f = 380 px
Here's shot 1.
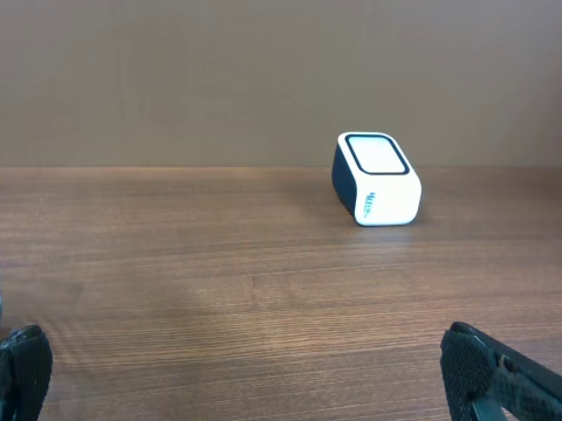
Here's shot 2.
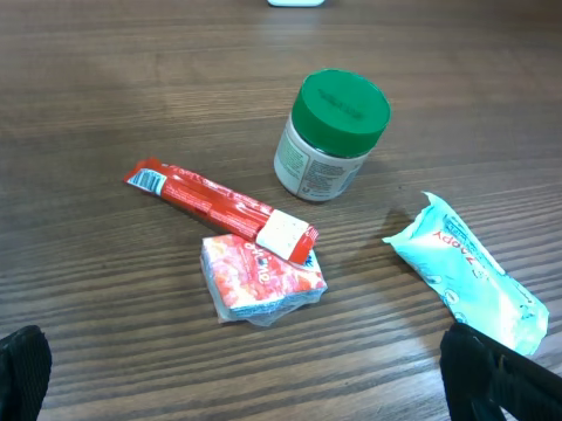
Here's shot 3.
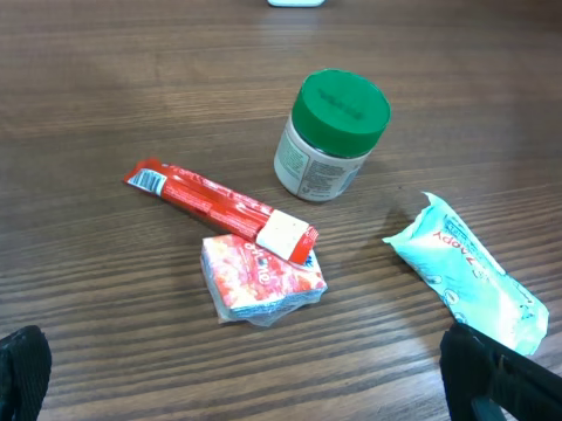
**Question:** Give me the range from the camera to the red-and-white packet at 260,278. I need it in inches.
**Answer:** 9.4

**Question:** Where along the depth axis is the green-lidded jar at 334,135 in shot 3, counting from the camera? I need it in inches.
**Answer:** 9.9

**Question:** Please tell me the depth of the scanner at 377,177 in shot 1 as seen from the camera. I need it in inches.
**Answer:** 18.7

